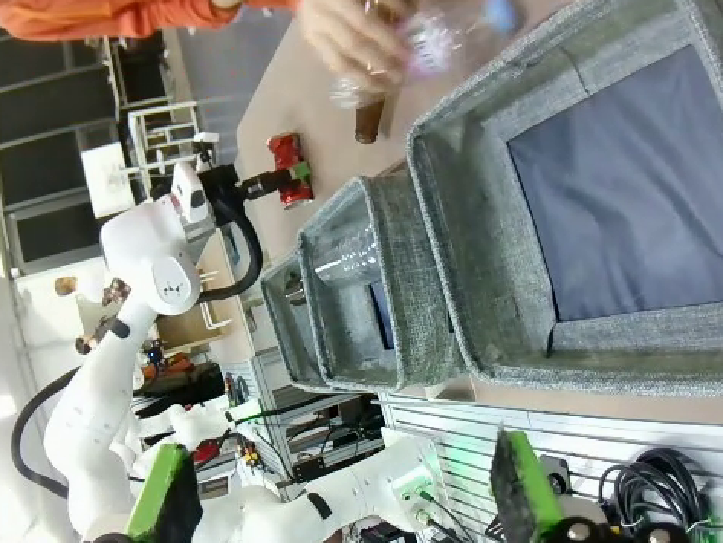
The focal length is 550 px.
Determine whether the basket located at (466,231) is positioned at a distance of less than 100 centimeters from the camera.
yes
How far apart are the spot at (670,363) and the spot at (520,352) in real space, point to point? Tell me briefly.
Just about 16.4 centimeters.
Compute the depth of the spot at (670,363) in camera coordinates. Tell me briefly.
31.7 centimeters, roughly.
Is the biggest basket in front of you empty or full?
It looks empty.
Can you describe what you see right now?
I see grey fabric baskets on a table, a white robot arm reaching to a red can, and a person in orange sleeves handling items, with my green-tipped gripper at the edge of the view.
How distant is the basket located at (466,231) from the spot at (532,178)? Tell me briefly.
The distance is about 7.5 centimeters.
